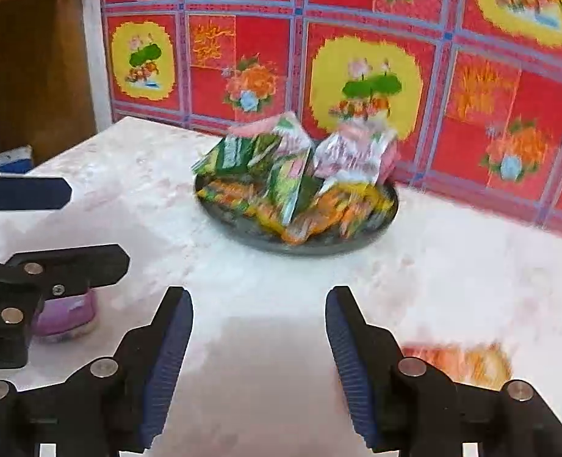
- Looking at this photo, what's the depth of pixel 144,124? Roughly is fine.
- approx. 45 centimeters
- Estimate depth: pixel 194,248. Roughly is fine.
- approx. 27 centimeters
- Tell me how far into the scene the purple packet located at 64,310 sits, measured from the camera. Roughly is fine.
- approx. 19 centimeters
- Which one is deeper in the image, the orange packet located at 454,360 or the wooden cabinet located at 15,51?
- the wooden cabinet
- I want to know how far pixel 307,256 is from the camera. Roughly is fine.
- approx. 27 centimeters
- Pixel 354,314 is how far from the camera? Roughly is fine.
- approx. 10 centimeters
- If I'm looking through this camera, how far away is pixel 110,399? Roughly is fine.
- approx. 7 centimeters
